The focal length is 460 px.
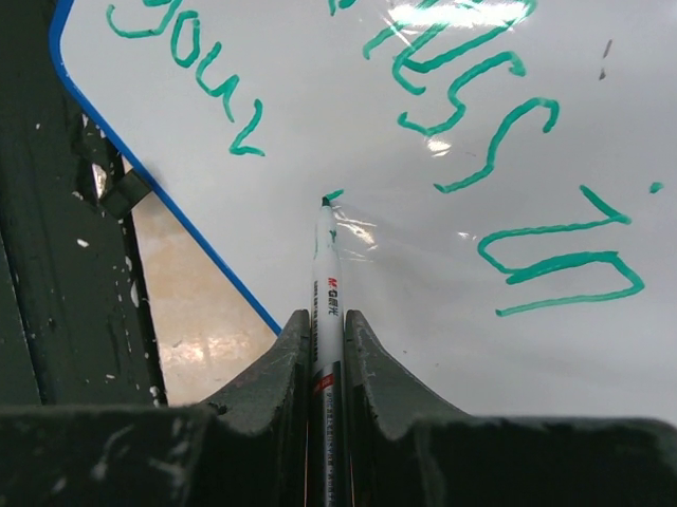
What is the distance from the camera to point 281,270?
21.3cm

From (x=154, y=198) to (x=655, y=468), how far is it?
0.256 meters

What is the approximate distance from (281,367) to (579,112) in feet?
0.357

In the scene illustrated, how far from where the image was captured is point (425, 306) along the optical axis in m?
0.186

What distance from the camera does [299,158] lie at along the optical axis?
18.0 cm

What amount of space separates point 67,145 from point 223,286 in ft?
0.366

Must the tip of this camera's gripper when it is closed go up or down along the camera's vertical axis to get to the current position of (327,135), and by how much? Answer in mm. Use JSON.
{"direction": "up", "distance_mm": 65}

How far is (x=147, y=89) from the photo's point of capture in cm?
19.7

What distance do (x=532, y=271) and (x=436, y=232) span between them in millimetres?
36

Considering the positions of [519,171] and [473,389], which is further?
[473,389]

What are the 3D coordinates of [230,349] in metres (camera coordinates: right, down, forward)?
(-0.063, 0.056, 0.268)

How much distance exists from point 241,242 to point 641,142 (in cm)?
16.1

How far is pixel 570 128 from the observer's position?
0.434 feet

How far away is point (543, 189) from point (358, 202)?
66mm

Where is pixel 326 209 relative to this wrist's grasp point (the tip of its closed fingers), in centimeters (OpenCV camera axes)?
(-0.3, -3.8, 2.8)

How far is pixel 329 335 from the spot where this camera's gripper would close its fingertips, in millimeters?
28

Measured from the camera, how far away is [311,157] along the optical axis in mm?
177

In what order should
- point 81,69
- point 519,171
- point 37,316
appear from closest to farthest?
point 519,171
point 81,69
point 37,316

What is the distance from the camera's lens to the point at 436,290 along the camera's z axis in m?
0.181

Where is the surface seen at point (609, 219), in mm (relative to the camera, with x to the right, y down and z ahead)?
(84, -11, 139)

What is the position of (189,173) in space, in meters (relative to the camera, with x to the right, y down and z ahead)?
(-0.068, -0.036, 0.210)

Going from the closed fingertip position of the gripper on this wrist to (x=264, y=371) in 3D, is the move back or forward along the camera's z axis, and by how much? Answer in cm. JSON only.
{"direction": "back", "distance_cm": 5.6}

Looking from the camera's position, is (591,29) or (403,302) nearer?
(591,29)

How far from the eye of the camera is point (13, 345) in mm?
251

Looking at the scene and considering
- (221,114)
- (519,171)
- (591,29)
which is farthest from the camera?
(221,114)

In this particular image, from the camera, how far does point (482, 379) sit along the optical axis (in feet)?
0.624
